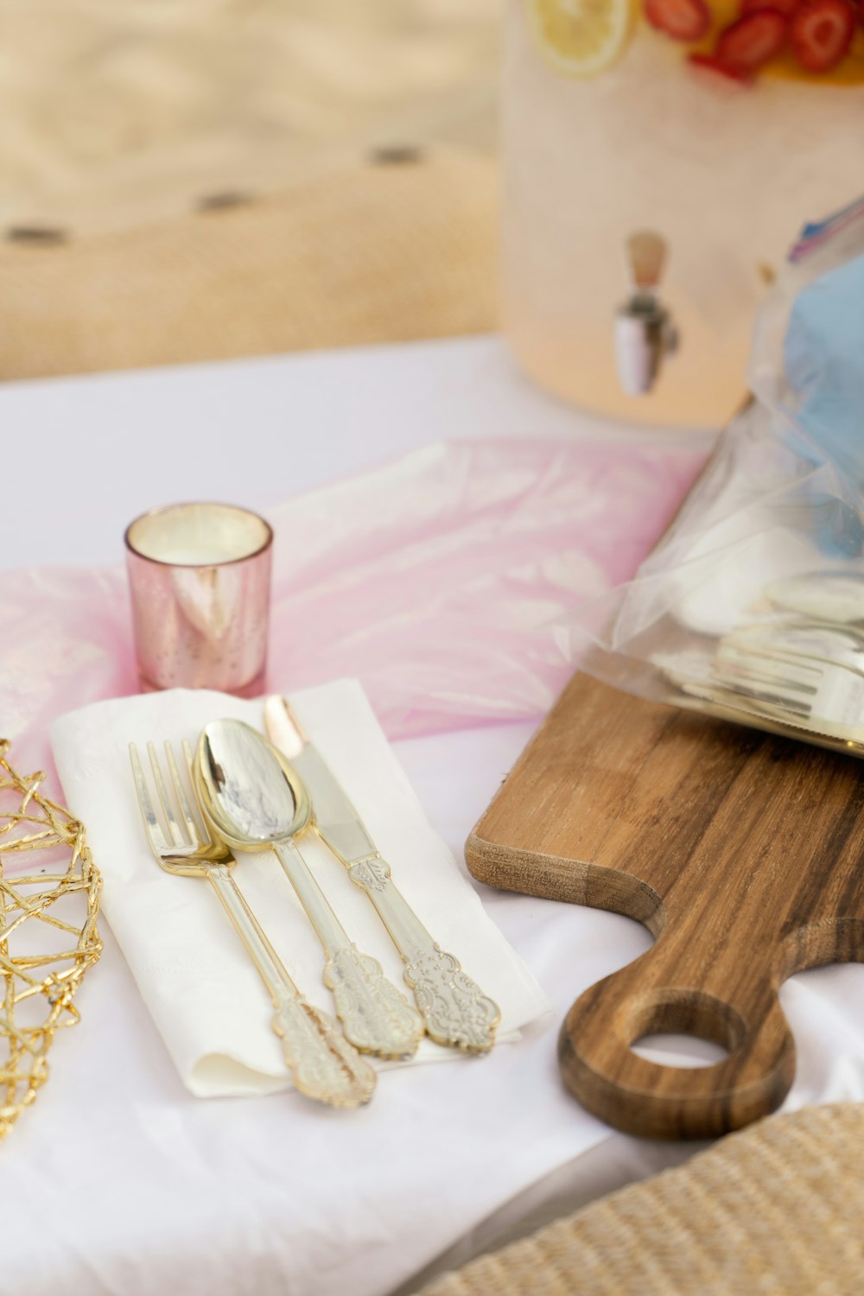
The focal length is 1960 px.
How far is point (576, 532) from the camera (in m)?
1.026
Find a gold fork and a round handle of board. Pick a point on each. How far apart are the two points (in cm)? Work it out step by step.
Gold fork: pixel (290, 1013), depth ≈ 68.9 cm
Round handle of board: pixel (677, 1086), depth ≈ 66.1 cm
Offset in the image plane ≈ 13.4 cm
Depth offset = 68.9 - 66.1 = 2.8 cm
Total distance = sqrt(offset in the image plane^2 + depth offset^2) = sqrt(13.4^2 + 2.8^2) = 13.7 cm
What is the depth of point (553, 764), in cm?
81.4
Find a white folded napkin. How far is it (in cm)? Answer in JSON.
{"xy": [194, 918], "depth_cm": 73.4}
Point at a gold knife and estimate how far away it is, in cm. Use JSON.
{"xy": [371, 873], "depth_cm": 75.3}
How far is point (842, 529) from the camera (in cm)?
84.9
